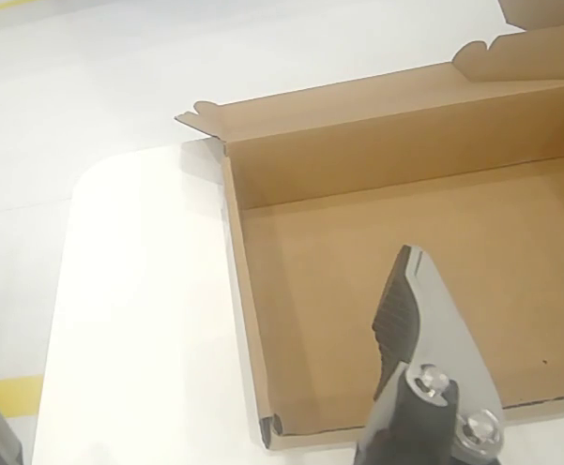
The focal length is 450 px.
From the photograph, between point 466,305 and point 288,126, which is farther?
point 288,126

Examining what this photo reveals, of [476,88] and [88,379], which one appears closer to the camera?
[88,379]

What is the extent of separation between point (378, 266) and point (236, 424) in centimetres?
16.3

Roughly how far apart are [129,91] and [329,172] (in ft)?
5.570

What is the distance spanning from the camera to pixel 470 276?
0.369 metres

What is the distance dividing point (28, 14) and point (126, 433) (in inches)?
118.77

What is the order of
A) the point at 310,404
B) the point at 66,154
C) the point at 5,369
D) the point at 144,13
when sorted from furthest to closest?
the point at 144,13
the point at 66,154
the point at 5,369
the point at 310,404

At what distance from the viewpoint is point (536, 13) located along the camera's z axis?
1.729ft

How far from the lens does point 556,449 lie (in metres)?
0.296

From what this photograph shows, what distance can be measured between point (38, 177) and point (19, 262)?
393 mm

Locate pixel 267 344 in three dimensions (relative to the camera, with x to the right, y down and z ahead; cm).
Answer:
(-1.0, 8.2, 33.5)

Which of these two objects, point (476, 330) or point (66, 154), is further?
point (66, 154)

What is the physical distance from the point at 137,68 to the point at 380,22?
1.075 m

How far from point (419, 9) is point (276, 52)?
2.117 ft

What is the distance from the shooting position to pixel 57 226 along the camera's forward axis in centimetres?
140.6

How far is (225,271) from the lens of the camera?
1.268ft

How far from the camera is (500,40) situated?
0.429 meters

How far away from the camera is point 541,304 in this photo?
35.3 centimetres

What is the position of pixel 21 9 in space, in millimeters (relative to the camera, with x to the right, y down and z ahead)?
(-1636, -1435, 2554)

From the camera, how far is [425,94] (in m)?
0.422

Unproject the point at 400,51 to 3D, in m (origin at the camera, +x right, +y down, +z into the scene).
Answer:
(0.452, -0.704, 1.854)

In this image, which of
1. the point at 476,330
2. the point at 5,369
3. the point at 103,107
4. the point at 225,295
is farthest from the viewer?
the point at 103,107

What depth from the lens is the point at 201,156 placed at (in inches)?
19.01
